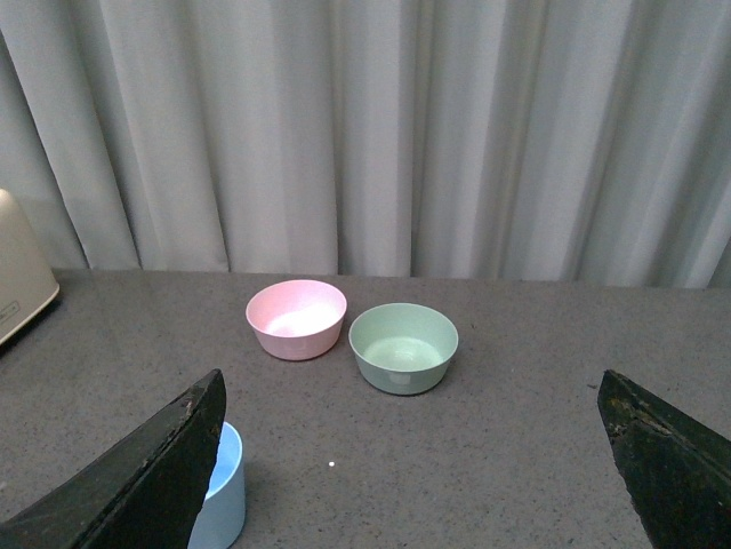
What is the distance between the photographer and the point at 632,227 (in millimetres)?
665

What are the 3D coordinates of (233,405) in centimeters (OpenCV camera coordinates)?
(-13.8, 13.0, 47.1)

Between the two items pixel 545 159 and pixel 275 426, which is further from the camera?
pixel 545 159

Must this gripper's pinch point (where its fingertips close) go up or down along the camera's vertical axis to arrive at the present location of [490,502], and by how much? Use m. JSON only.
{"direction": "down", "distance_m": 0.163}

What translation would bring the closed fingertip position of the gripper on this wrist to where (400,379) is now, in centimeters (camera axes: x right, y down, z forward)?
(2.7, 7.8, 36.4)

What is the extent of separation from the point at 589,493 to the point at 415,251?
0.424m

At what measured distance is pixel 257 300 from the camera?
56.2 cm

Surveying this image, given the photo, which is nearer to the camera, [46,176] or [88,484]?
[88,484]

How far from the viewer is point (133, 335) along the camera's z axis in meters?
0.574

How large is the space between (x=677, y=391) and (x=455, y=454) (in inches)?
10.56

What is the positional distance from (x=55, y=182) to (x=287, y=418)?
0.507m

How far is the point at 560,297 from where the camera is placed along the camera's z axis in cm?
65.5

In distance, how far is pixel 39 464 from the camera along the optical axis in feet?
1.342

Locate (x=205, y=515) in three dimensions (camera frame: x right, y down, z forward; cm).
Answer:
(-10.6, 15.5, 29.8)

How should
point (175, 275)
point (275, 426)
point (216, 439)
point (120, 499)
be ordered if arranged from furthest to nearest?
point (175, 275), point (275, 426), point (216, 439), point (120, 499)

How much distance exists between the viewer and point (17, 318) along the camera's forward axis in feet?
1.822

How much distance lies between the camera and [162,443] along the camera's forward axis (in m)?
0.074

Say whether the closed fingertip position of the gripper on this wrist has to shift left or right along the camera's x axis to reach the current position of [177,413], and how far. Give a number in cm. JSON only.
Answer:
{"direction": "left", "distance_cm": 4.2}

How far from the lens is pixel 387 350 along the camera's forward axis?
539mm

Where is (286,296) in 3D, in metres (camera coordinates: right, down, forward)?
(-0.105, 0.022, 0.597)

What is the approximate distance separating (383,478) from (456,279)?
372 millimetres

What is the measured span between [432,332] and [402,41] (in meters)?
0.346

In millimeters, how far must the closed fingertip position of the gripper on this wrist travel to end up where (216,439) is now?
41

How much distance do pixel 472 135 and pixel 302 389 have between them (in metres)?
0.395

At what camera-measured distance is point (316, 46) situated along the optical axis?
556mm

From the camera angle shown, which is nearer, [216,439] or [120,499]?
[120,499]

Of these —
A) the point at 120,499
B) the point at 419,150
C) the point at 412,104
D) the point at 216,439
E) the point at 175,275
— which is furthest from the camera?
the point at 175,275
